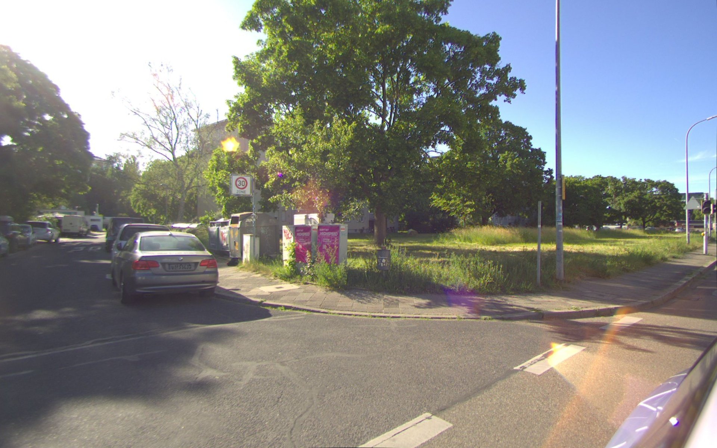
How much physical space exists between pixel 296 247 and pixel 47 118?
39.2 meters

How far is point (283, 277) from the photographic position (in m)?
9.79

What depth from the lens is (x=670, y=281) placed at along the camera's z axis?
1014cm

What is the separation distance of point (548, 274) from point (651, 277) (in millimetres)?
4302

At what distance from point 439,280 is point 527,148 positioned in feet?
154

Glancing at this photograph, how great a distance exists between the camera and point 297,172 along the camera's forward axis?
9.61 meters

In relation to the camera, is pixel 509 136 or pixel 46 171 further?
pixel 509 136

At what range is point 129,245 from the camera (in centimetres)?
809

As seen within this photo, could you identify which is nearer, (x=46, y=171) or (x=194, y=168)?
(x=46, y=171)

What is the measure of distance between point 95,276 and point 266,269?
4.94 meters

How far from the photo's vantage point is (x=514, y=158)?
149 feet

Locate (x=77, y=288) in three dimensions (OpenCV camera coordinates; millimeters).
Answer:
(-6567, 1569, 8804)

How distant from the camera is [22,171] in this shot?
94.0ft

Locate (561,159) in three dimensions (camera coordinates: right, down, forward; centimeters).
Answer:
(515, -144, 922)

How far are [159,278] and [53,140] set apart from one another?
33537 mm

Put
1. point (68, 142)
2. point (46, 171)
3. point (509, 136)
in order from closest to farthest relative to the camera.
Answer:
point (46, 171), point (68, 142), point (509, 136)

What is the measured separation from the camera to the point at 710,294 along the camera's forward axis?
8853mm

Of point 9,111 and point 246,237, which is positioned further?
point 9,111

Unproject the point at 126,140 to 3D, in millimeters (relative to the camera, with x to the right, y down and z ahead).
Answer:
(-19161, -6473, 31275)

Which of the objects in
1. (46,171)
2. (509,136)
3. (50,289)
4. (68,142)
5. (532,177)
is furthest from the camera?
(509,136)

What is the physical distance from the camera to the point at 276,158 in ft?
28.8

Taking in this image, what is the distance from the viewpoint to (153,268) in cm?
685

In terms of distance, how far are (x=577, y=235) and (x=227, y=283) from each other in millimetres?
33097
